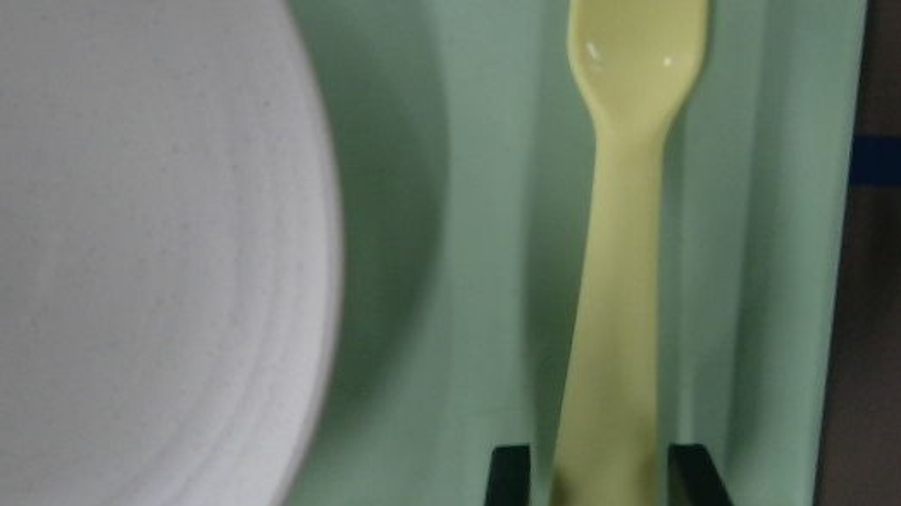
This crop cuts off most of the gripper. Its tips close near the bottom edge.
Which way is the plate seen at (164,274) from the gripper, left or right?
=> left
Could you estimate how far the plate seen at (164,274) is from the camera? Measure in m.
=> 0.159 m
